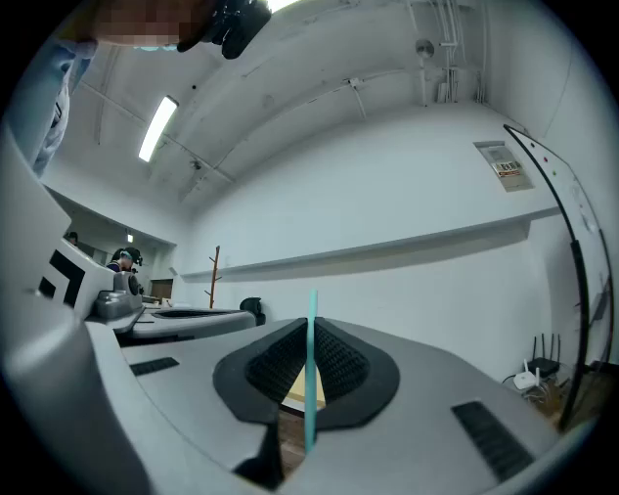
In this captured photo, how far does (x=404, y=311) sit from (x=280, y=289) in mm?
1064

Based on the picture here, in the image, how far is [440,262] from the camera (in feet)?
2.77

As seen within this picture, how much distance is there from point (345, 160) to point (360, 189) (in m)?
0.42

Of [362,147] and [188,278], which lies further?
[188,278]

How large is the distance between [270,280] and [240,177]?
6.340 ft

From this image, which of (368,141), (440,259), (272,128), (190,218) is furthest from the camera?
(190,218)

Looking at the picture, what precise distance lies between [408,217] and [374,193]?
33.5 centimetres

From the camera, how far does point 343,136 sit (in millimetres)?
1471

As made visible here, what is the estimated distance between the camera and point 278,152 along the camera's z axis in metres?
1.97

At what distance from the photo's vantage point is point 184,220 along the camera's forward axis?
270.2 cm

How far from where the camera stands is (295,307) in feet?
4.09

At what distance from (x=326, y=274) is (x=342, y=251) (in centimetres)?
25.0

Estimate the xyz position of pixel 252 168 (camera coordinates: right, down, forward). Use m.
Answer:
(-0.938, -1.297, 2.175)

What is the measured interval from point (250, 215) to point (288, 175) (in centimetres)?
67.0

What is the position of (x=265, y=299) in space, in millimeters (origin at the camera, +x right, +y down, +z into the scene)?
(-445, 531, 1419)

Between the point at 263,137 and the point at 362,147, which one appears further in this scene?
the point at 263,137

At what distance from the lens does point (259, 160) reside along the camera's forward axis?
2.08m

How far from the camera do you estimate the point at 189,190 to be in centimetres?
245.7

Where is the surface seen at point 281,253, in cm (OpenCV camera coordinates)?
(-25.2, 5.7, 129.8)

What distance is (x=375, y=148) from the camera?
121.1 centimetres

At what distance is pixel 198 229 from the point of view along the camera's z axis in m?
2.46

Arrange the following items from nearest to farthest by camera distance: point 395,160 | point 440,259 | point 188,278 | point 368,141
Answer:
point 440,259 → point 395,160 → point 368,141 → point 188,278

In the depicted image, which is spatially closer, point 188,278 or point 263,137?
point 263,137
